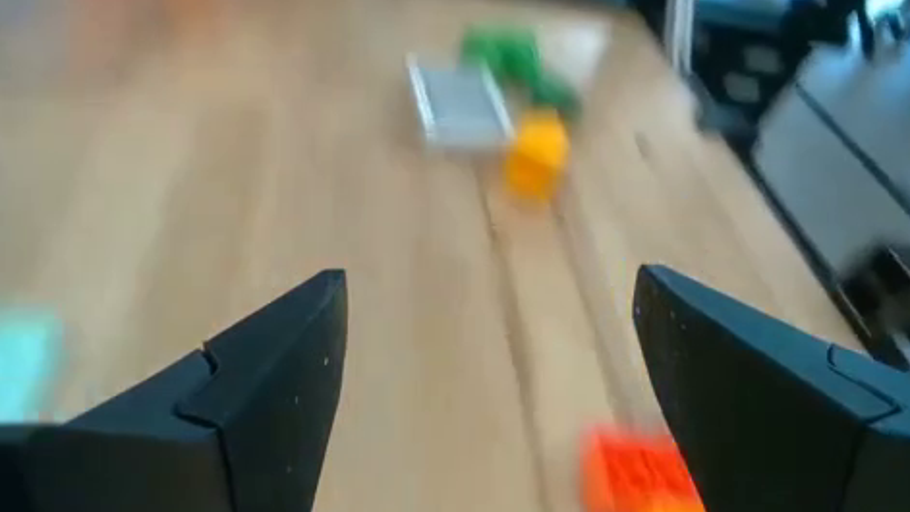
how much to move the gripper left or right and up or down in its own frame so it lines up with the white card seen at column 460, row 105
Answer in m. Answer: 0.010 m to the right; 0.049 m down
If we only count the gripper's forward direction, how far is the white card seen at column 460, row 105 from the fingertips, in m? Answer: 0.344 m
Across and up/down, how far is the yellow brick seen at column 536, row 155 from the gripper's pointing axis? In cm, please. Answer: 5.7 cm to the right; 6.9 cm down
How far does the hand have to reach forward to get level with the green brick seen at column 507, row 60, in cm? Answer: 42.3 cm
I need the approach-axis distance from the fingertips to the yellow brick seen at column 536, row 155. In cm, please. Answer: 29.2 cm
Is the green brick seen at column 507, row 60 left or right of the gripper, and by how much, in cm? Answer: 5.2 cm to the right
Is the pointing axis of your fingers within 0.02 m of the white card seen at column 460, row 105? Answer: no
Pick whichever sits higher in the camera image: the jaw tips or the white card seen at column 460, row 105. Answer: the white card seen at column 460, row 105
